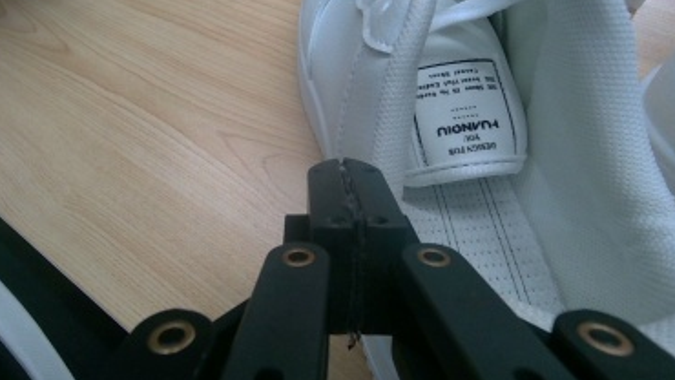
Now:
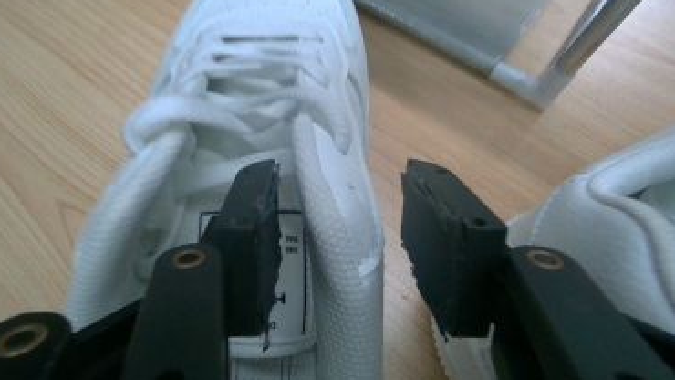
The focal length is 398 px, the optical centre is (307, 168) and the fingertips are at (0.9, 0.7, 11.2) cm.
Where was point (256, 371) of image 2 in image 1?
[463, 212]
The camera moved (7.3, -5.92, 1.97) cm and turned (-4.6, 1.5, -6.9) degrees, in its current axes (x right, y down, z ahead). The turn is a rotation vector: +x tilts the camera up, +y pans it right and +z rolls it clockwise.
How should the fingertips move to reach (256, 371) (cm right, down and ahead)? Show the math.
Match in image 1: (463, 212)
Lens distortion: small
Corrected for the turn = (463, 212) rotated by (4.6, -1.5, 6.9) degrees = (446, 197)
Shift in x = 446 - 256 = 190 px
Pixels from centre = 446 - 307 = 139 px
Depth = (focal length * move right - pixels from centre * move ahead) / shift = (398 * 7.3 - 139 * 1.97) / 190 = (2905.4 - 273.83) / 190 = 2631.57 / 190 = 13.9 cm
Right of the camera = (x - centre x) * depth / focal length = (256 - 307) * 13.9 / 398 = -1.8 cm
Down from the camera = (y - centre y) * depth / focal length = (371 - 168) * 13.9 / 398 = 7.1 cm
Offset = (right, down, depth) - fingertips = (-1.8, 7.1, 13.9) - (0.9, 0.7, 11.2) = (-2.7, 6.4, 2.7) cm
Between the fingers? no
